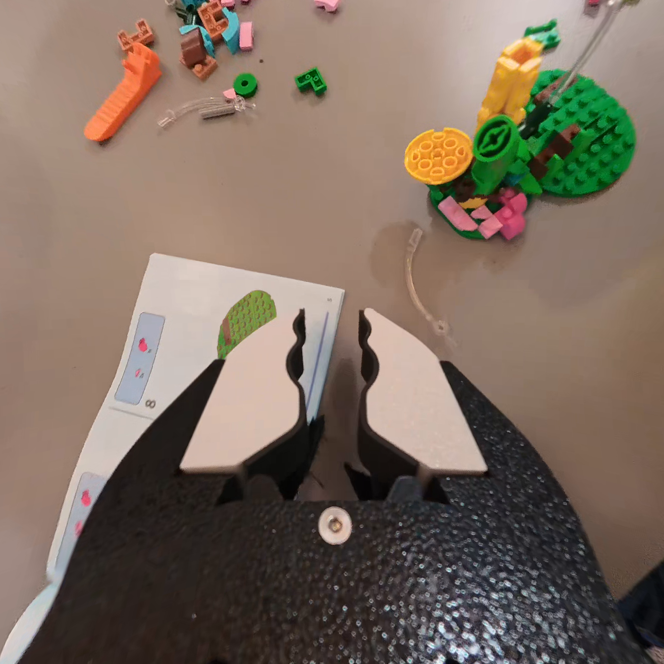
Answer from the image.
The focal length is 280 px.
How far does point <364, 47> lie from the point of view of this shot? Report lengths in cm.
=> 18.2
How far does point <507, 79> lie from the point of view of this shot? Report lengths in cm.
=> 10.8
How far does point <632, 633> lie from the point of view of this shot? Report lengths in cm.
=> 12.9
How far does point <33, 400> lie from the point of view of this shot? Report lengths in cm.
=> 17.6
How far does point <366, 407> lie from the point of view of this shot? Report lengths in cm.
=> 7.7
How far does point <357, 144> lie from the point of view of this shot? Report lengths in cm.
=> 17.4
